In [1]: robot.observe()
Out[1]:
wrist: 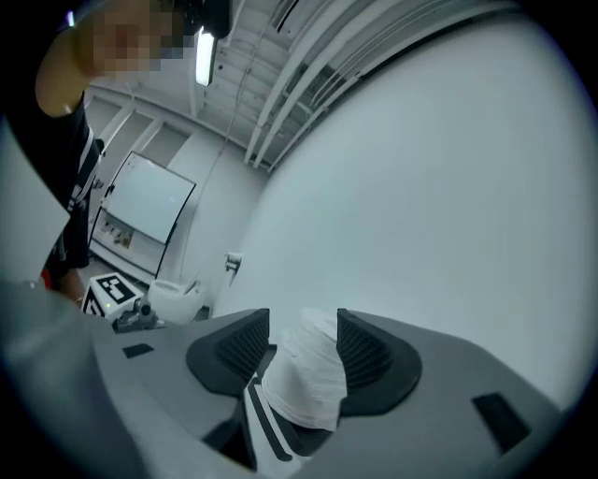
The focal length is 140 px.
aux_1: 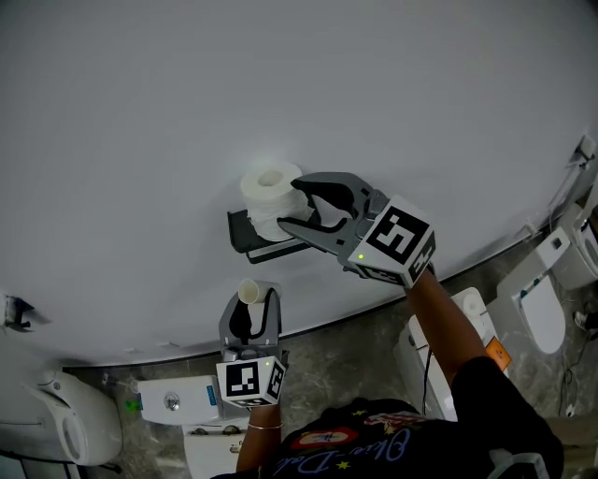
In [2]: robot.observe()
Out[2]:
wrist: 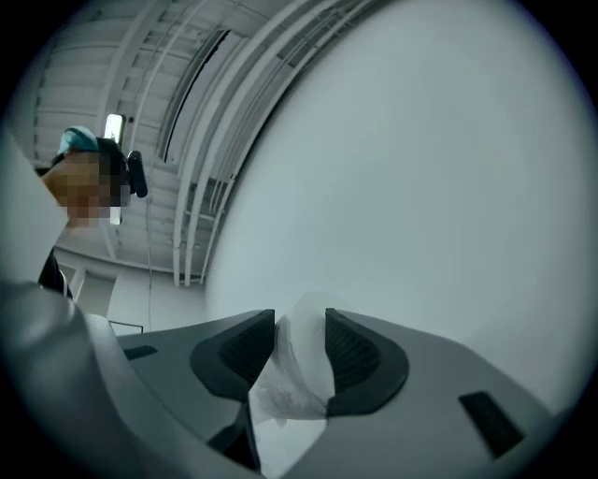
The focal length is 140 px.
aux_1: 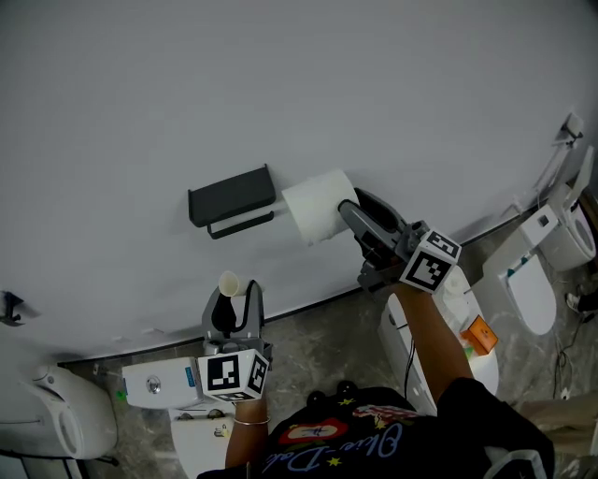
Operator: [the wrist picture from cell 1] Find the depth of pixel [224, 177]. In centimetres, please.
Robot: Around 181.5cm.
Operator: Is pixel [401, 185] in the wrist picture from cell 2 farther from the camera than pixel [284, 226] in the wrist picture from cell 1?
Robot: No.
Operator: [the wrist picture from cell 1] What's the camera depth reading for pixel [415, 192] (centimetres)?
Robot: Around 17.6cm.
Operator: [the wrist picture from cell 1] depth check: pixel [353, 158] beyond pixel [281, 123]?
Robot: No.
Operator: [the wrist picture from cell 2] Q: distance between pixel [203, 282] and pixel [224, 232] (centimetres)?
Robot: Around 134.8cm.
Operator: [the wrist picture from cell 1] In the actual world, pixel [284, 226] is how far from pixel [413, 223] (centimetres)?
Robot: Around 46.0cm.
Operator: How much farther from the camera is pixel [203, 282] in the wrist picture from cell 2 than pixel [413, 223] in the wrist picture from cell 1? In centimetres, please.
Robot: 190.5cm.
